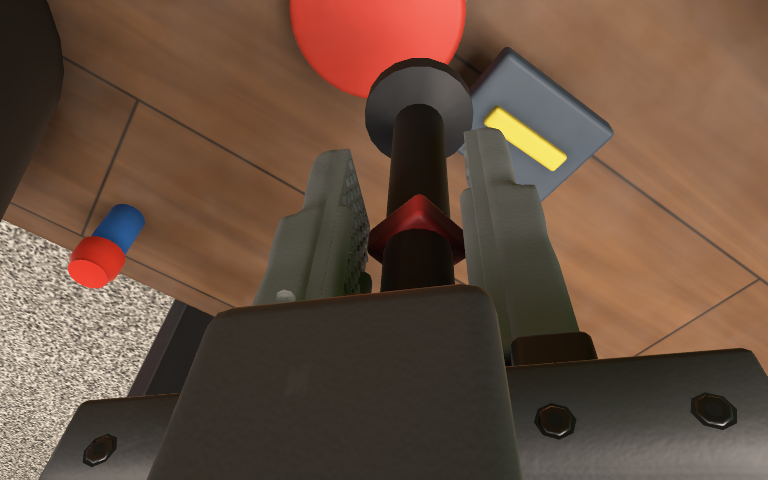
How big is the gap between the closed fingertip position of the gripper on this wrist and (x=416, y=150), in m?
0.013

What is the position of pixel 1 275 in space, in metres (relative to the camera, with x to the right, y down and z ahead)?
(-1.193, 0.111, 1.703)

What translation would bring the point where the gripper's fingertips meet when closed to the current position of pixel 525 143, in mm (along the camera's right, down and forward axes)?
(68, -36, 140)

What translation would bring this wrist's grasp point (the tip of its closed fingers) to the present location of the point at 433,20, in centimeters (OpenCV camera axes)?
(1.7, -9.6, 12.4)

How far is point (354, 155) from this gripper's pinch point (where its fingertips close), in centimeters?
21.8

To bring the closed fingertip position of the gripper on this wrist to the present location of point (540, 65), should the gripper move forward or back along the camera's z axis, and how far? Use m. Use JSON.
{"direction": "forward", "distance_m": 0.166}

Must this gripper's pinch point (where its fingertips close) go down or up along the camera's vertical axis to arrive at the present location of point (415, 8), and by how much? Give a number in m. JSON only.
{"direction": "up", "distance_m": 0.101}

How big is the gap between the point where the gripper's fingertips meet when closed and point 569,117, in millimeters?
169

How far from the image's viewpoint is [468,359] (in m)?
0.048

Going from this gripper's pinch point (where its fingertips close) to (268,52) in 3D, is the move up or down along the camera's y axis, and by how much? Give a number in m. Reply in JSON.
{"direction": "up", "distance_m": 0.096}

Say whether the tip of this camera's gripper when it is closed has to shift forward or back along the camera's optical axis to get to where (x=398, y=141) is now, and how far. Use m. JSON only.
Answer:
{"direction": "forward", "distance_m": 0.019}

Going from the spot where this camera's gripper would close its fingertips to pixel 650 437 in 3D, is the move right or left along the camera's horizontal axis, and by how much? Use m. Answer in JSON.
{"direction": "right", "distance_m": 0.022}

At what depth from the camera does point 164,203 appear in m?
0.404

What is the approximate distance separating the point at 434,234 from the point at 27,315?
2080mm

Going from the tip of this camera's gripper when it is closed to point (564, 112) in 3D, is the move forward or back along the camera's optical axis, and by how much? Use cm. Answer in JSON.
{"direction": "forward", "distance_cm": 13.3}

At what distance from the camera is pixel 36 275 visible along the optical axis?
169.4cm

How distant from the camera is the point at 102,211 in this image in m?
0.412

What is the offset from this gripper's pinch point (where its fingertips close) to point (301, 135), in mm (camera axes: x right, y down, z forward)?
(-63, -52, 205)

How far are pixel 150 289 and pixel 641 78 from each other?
165.6 cm

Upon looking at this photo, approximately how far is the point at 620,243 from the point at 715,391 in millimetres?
364
